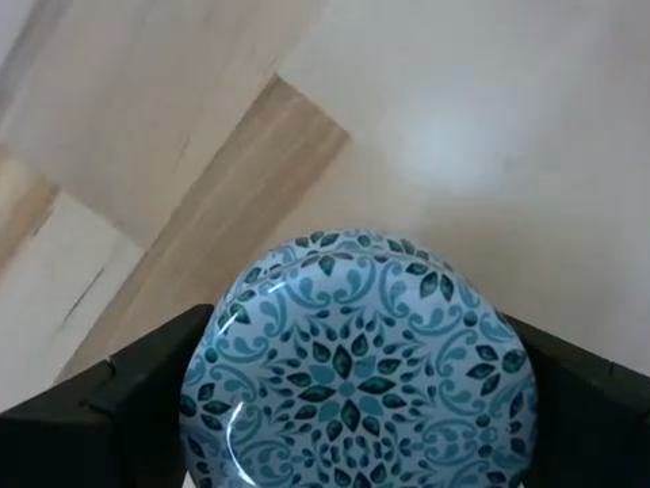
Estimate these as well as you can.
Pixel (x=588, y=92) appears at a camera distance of 10.5 cm.
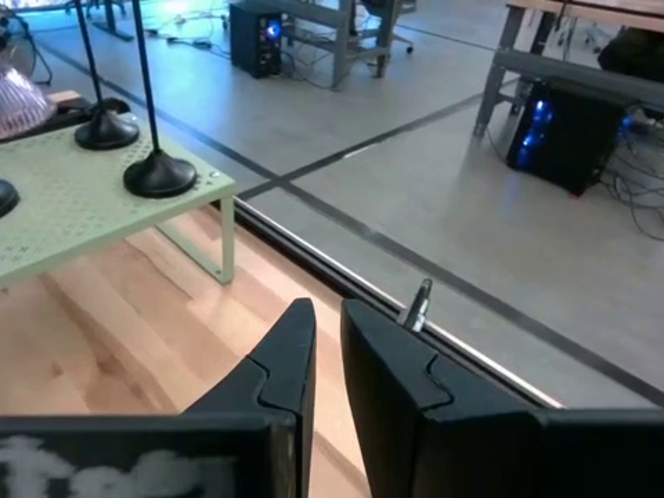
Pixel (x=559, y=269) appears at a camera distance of 201.0 cm.
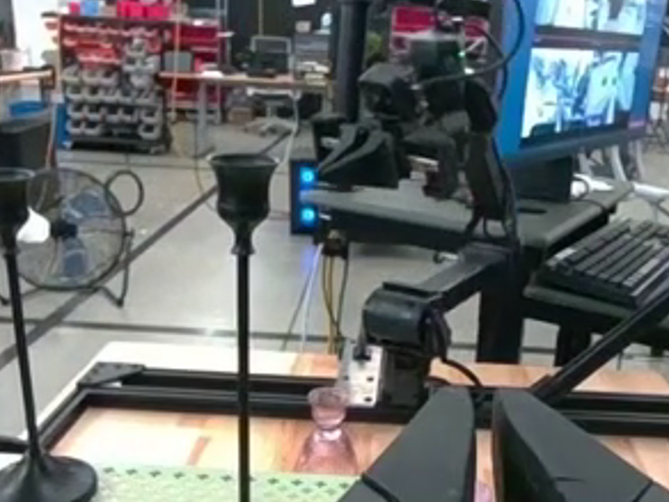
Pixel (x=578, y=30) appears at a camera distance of 106.3 cm.
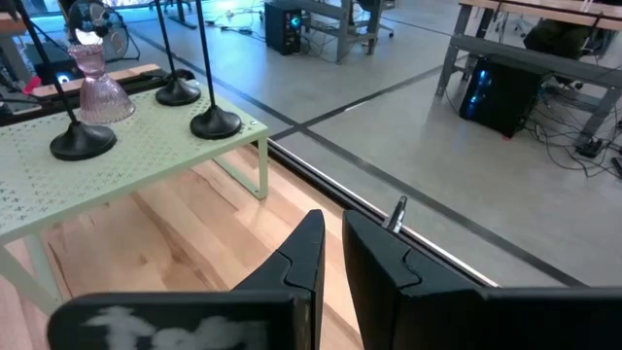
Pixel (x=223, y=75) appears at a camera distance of 306.1 cm.
